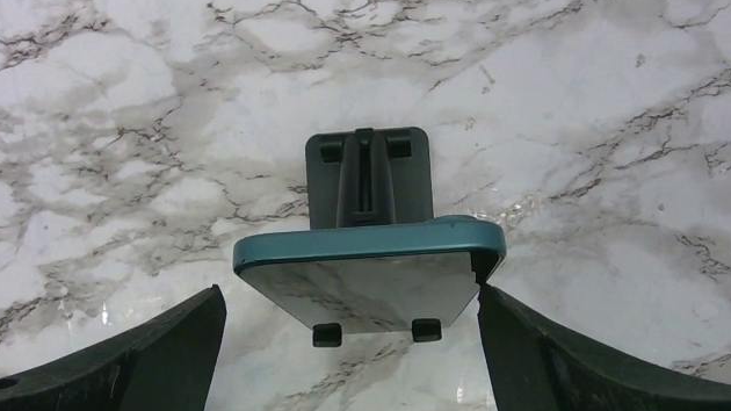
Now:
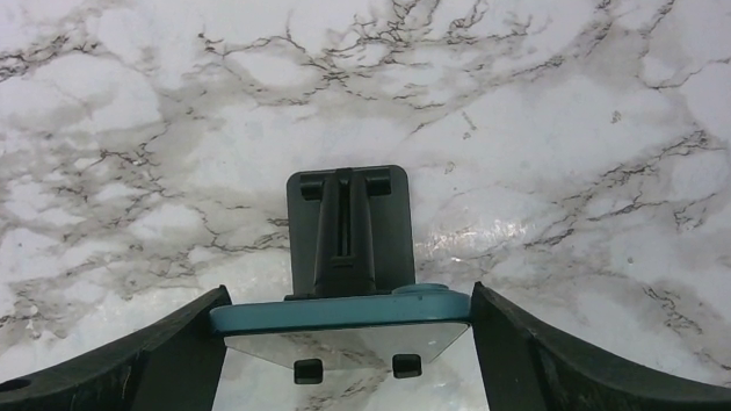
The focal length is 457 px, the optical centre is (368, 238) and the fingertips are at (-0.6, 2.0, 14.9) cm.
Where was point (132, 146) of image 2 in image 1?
[149, 122]
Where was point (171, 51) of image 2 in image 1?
[181, 23]
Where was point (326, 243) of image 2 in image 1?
[347, 201]
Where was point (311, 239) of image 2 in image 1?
[332, 200]
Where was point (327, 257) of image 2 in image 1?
[349, 213]
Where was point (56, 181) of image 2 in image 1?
[76, 162]
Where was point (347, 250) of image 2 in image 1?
[368, 206]
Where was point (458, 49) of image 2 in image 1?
[473, 1]
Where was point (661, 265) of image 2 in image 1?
[694, 211]
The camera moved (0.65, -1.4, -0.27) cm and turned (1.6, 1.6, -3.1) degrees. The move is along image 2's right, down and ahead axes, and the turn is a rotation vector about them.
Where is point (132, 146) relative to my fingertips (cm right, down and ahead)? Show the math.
Match in image 1: (149, 122)
Lens distortion: small
Corrected for the turn = (149, 122) rotated by (-1.6, -1.6, 3.1) degrees = (141, 122)
Shift in y = 122 - 146 = -24 px
Pixels from centre = 122 - 238 = -116 px
Depth = (focal length × move down - pixels from centre × move ahead) / shift = (457 × (-1.4) - (-116) × (-0.27)) / (-24) = (-639.8 - 31.32) / (-24) = -671.12 / (-24) = 28.0 cm
Right of the camera = (x - centre x) × depth / focal length = (132 - 368) × 28.0 / 457 = -14.5 cm
Down from the camera = (y - centre y) × depth / focal length = (146 - 238) × 28.0 / 457 = -5.6 cm
Offset = (right, down, depth) - fingertips = (-14.5, -5.6, 28.0) - (-0.6, 2.0, 14.9) = (-13.9, -7.6, 13.1) cm
Between the fingers? no
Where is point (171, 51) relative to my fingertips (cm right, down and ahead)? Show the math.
Match in image 1: (181, 23)
Lens distortion: small
Corrected for the turn = (181, 23) rotated by (-1.6, -1.6, 3.1) degrees = (180, 26)
Shift in y = 26 - 51 = -25 px
Pixels from centre = 26 - 238 = -212 px
Depth = (focal length × move down - pixels from centre × move ahead) / shift = (457 × (-1.4) - (-212) × (-0.27)) / (-25) = (-639.8 - 57.24) / (-25) = -697.04 / (-25) = 27.9 cm
Right of the camera ≈ -12.2 cm
Down from the camera ≈ -11.5 cm
Offset = (right, down, depth) - fingertips = (-12.2, -11.5, 27.9) - (-0.6, 2.0, 14.9) = (-11.6, -13.5, 13.0) cm
Between the fingers? no
